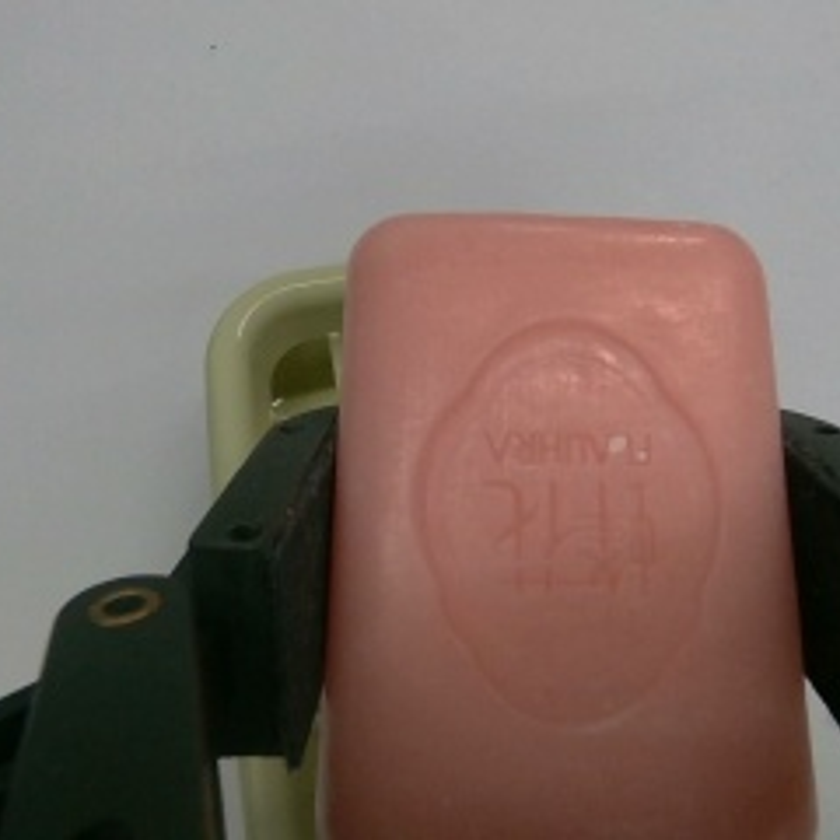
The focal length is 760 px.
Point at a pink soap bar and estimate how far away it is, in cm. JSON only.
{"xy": [565, 673], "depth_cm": 7.5}
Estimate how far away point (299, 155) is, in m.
0.206
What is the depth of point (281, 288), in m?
0.152
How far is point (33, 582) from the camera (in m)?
0.158
